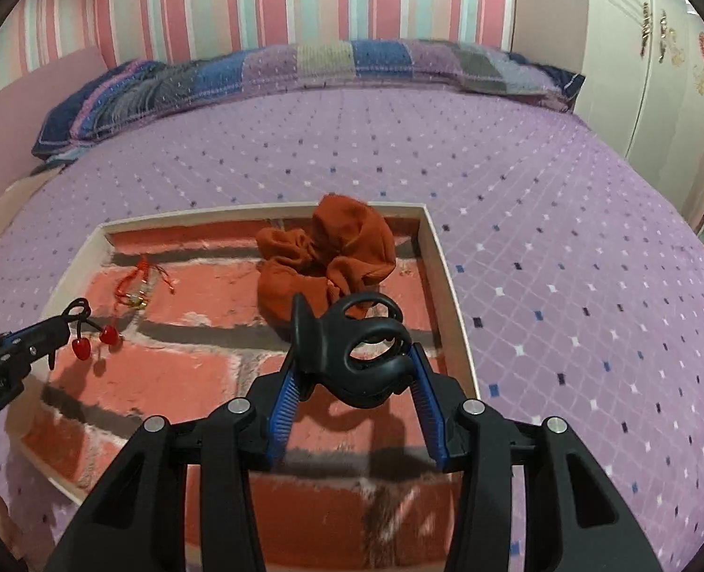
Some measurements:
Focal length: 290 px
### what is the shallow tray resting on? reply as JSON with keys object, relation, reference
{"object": "tray", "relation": "on", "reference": "bed"}

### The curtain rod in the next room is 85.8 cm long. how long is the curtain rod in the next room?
85.8 cm

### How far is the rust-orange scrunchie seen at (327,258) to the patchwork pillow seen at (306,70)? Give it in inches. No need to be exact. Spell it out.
thirty inches

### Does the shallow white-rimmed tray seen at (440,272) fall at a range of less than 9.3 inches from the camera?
yes

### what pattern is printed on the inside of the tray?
red-orange brick wall

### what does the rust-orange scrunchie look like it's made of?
soft fabric

